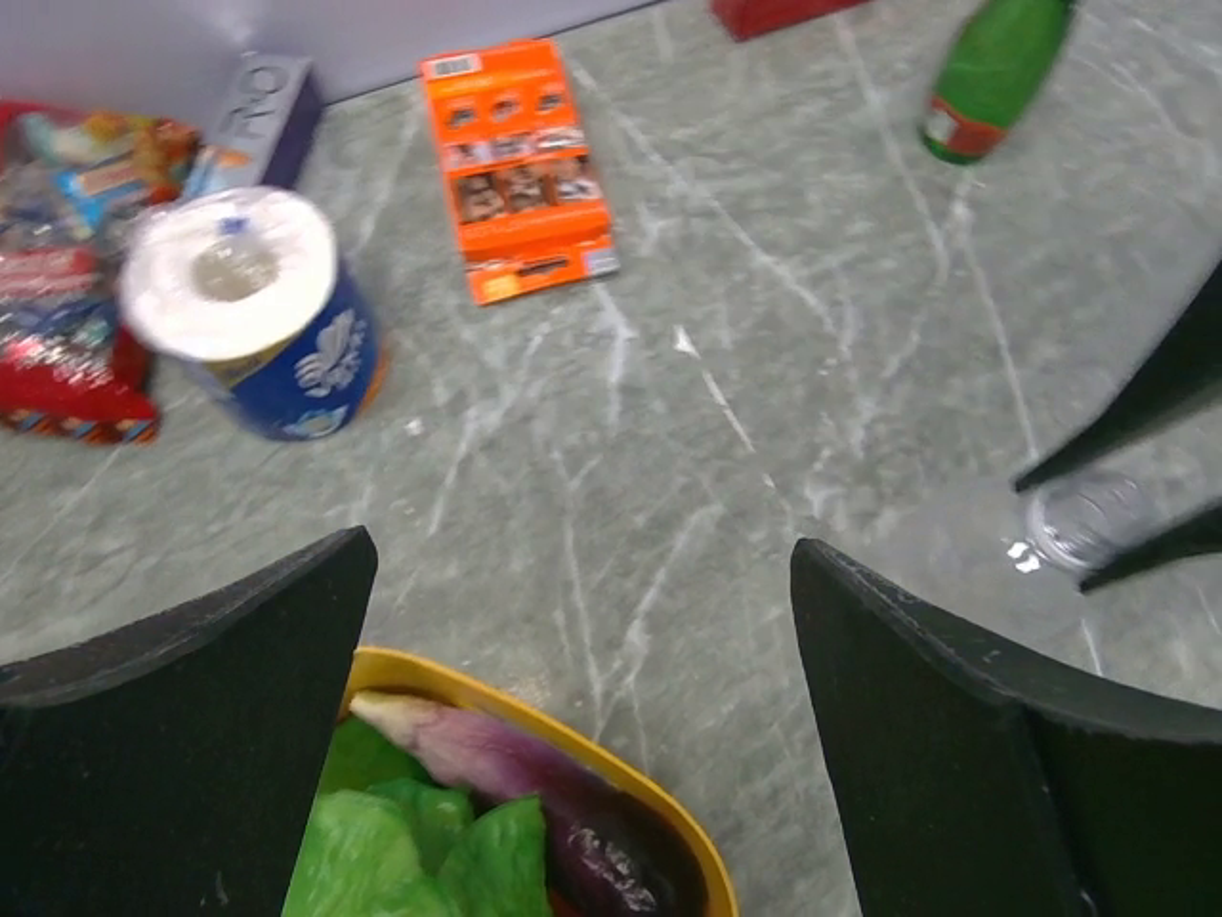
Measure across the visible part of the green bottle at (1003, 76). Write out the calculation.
Actual span ≈ 6.3 cm
Opposite edges: (952, 48), (1035, 94)
Span in the image = √((1035 − 952)² + (94 − 48)²) = 95 px
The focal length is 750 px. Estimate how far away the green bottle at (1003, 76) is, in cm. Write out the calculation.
Depth = focal length × actual span ÷ span in the image = 750 × 6.3 ÷ 95 = 49.7 cm
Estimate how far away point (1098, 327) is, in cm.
49.7
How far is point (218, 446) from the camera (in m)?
0.45
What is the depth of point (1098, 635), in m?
0.42
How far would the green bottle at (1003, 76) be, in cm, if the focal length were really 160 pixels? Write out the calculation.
Depth = focal length × actual span ÷ span in the image = 160 × 6.3 ÷ 95 = 10.6 cm
